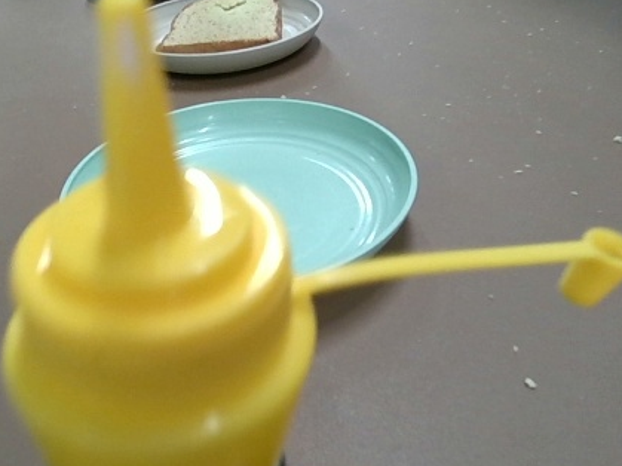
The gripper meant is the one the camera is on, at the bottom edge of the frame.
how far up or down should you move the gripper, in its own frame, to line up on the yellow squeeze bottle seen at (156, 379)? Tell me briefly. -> Should be 5.8cm up.
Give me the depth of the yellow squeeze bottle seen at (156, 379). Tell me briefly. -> Somewhere near 6.0cm.
